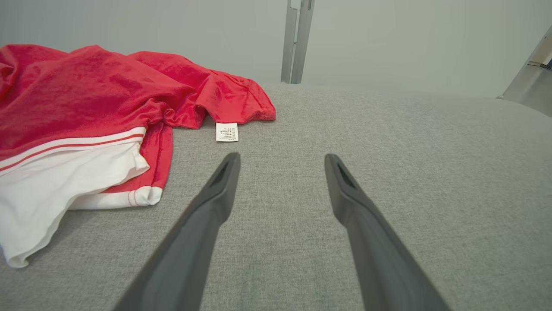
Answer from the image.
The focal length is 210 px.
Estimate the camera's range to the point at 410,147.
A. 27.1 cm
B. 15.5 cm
A
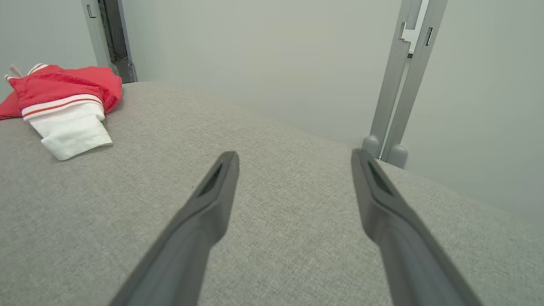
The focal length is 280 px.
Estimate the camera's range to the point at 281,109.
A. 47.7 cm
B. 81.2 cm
B
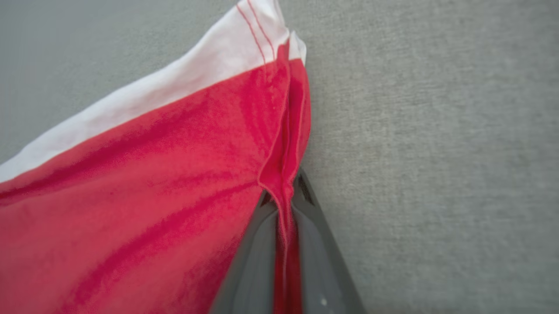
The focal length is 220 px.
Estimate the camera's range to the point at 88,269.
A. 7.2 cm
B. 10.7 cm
B
